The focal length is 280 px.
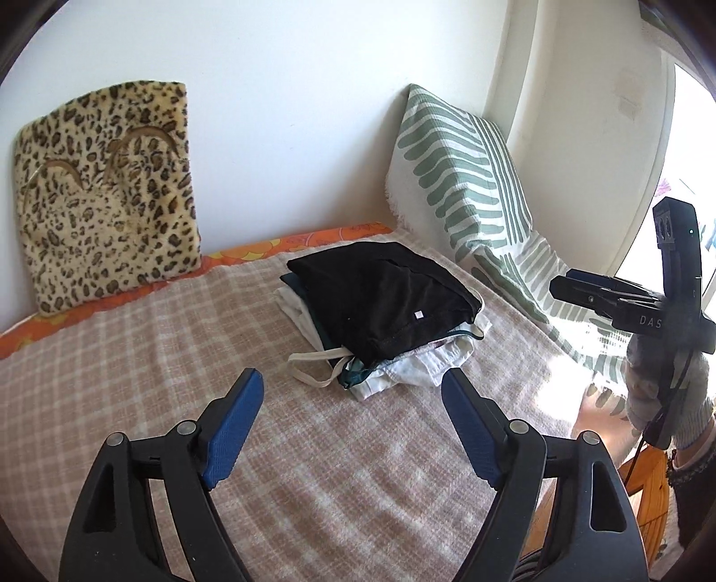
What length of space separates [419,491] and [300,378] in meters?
0.186

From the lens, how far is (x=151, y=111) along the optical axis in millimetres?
269

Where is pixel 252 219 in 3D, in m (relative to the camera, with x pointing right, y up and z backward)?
(-0.231, 0.177, -0.587)

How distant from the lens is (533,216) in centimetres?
117.1

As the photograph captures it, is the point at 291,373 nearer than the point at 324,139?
Yes

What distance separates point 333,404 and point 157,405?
20.7 centimetres

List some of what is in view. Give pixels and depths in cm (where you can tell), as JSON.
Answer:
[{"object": "leopard-print cushion", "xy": [108, 193]}, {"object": "pale strap", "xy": [313, 363]}, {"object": "plaid bed cover", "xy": [134, 340], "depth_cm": 29.0}, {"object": "folded black garment", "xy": [385, 296], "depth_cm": 34.5}, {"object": "green-striped pillow", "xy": [457, 179], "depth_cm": 61.6}]

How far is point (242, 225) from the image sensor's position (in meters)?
0.581

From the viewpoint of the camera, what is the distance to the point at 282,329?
1.207 feet

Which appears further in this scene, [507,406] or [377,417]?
[507,406]

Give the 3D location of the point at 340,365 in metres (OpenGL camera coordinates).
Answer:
(-0.013, -0.074, -0.289)

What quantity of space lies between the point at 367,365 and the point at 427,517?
17.7 cm

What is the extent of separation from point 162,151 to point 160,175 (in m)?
0.041

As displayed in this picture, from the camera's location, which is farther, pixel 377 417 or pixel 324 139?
pixel 324 139

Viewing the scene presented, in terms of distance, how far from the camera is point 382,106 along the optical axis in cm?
60.7

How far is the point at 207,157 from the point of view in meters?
0.435

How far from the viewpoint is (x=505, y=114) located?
83.0 centimetres

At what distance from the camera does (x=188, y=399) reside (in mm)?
255
